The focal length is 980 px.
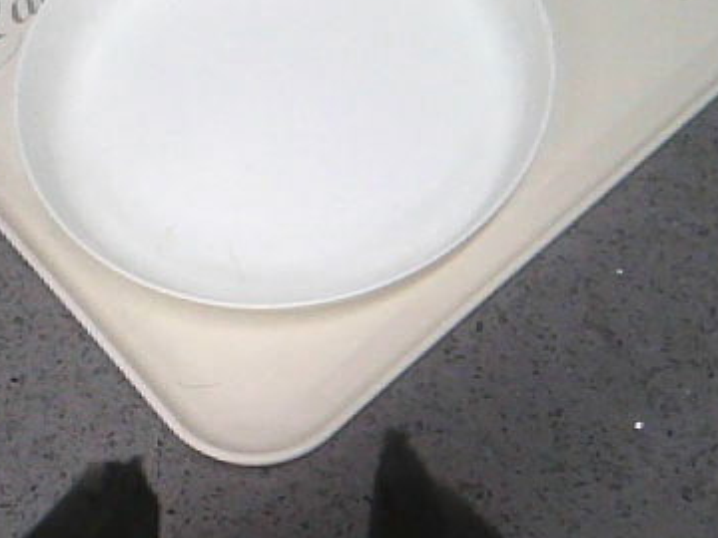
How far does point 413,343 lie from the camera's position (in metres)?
0.306

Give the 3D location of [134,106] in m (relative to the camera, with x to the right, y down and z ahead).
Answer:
(-0.082, -0.059, 0.354)

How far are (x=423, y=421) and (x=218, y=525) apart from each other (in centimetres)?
6.9

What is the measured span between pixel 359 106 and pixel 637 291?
0.113 meters

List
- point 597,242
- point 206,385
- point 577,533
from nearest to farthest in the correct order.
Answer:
point 577,533 < point 206,385 < point 597,242

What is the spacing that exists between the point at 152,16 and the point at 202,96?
0.044 meters

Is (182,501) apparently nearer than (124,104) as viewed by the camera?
Yes

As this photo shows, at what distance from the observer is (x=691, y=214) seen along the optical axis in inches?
12.93

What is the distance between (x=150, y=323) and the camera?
0.315 meters

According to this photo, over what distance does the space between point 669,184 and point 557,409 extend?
0.288ft

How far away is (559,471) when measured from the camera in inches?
11.45

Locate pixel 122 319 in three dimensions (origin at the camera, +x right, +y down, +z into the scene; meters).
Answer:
(-0.078, 0.017, 0.316)

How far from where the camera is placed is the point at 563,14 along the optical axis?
14.46 inches

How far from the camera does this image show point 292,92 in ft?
1.163

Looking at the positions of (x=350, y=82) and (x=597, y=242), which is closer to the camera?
(x=597, y=242)

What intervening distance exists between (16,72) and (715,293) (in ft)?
0.798

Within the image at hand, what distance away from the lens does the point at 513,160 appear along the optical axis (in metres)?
0.328

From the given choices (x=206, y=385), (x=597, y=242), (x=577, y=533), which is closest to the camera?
(x=577, y=533)

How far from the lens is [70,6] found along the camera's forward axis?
359mm

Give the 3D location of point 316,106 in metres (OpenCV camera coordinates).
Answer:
(-0.015, -0.058, 0.351)

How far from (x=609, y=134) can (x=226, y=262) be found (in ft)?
0.446

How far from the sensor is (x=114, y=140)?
34.8cm

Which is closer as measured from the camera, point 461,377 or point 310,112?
point 461,377
